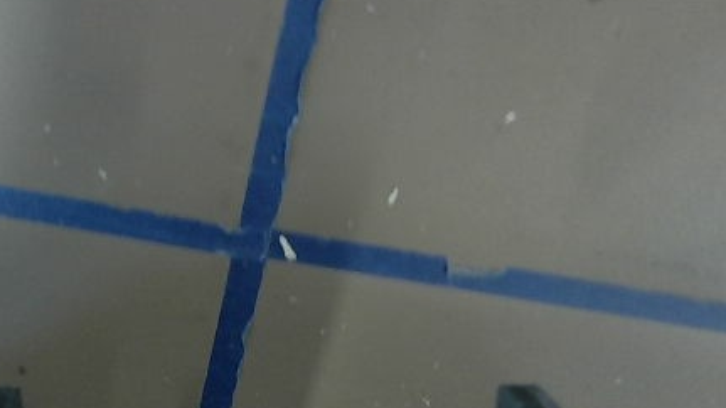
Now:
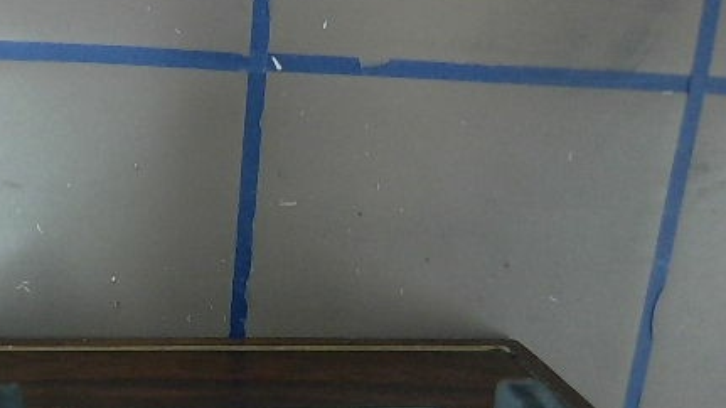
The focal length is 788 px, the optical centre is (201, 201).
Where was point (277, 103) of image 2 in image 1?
[278, 310]
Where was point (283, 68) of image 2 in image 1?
[300, 257]
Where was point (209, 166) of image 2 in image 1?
[148, 384]
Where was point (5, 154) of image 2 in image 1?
out of view
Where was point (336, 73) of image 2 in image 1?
[397, 277]
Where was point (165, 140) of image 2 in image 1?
[74, 339]
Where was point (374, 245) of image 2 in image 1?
out of view
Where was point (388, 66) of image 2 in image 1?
[500, 279]
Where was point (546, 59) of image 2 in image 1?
out of view
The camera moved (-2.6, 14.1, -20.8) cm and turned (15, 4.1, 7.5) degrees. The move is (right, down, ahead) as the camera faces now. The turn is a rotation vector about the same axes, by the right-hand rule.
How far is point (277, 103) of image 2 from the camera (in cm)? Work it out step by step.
Match in image 1: (278, 310)
Lens distortion: small
Without the rotation = (278, 310) rotated by (-15, -4.1, -7.5) degrees = (253, 523)
Parallax in y = 523 − 103 = 420 px
Pixels from centre = 523 − 201 = 322 px
Depth = (focal length × move down − pixels from centre × move ahead) / parallax = (788 × 14.1 − 322 × (-20.8)) / 420 = (11110.8 − (-6697.6)) / 420 = 17808.4 / 420 = 42.4 cm
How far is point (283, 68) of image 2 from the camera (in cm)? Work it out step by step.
Match in image 1: (300, 257)
Lens distortion: small
Without the rotation = (300, 257) rotated by (-15, -4.1, -7.5) degrees = (267, 461)
Parallax in y = 461 − 68 = 393 px
Pixels from centre = 461 − 201 = 260 px
Depth = (focal length × move down − pixels from centre × move ahead) / parallax = (788 × 14.1 − 260 × (-20.8)) / 393 = (11110.8 − (-5408)) / 393 = 16518.8 / 393 = 42.0 cm
